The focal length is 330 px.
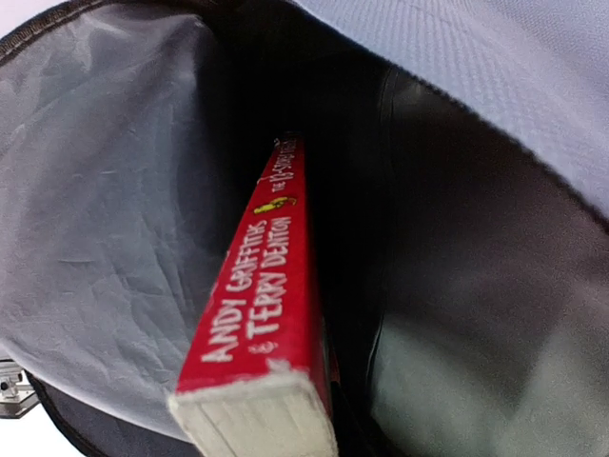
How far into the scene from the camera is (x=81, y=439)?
15.0cm

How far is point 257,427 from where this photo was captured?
0.048 m

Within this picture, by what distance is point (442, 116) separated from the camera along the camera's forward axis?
129 mm

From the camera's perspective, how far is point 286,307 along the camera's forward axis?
0.060 m

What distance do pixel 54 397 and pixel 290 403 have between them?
0.636 ft

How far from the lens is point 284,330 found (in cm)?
5.4

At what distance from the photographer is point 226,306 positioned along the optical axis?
0.065 m

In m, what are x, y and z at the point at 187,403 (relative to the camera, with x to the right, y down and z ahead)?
(-0.017, 0.027, 0.044)

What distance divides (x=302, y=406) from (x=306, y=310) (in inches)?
0.70

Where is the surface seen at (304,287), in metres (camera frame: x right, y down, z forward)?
(0.001, 0.011, 0.064)

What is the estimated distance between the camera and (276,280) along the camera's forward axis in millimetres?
69

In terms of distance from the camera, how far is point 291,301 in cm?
6.1

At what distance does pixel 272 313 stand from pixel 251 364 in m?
0.012

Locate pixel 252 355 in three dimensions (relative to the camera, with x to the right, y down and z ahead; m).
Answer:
(-0.007, 0.021, 0.051)

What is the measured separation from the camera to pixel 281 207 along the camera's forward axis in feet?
0.328
